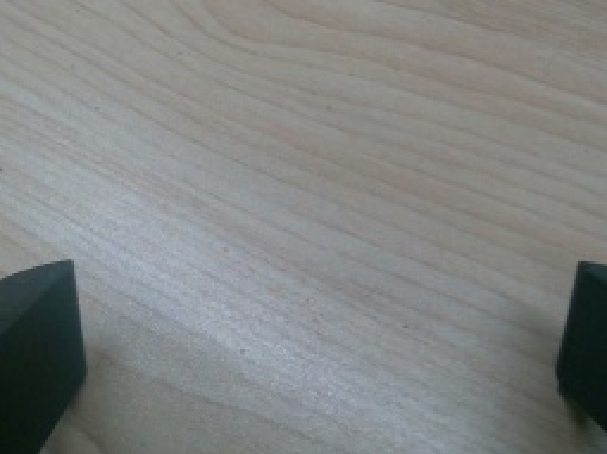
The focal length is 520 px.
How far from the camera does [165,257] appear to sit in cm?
9.6

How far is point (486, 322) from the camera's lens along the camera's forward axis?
0.306 ft

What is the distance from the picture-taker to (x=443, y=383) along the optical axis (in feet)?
0.287

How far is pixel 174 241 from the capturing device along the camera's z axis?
3.85 inches

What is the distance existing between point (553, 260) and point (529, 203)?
0.013m

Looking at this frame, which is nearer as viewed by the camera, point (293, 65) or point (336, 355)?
point (336, 355)

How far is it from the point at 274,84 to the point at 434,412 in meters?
0.076

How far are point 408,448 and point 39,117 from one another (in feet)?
0.326

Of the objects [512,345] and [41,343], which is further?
[512,345]

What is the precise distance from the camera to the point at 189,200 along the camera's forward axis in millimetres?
102

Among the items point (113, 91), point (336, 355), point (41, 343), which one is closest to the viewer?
point (41, 343)

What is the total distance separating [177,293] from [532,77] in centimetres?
9.3

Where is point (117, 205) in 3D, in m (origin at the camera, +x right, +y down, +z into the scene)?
(-0.037, -0.004, 0.101)

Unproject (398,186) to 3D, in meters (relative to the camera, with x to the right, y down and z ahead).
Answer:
(0.019, -0.008, 0.106)

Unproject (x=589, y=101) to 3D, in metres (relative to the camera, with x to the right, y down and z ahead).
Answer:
(0.063, -0.028, 0.119)

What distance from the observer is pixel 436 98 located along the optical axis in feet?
0.386

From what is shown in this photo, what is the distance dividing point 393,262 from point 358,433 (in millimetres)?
32

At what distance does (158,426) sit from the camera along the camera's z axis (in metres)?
0.081

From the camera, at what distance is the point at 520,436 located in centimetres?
8.4

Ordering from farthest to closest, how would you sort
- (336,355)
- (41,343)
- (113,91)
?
(113,91) > (336,355) > (41,343)

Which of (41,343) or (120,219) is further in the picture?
(120,219)

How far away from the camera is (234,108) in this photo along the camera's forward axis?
0.373 feet

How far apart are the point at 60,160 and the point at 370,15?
0.080m
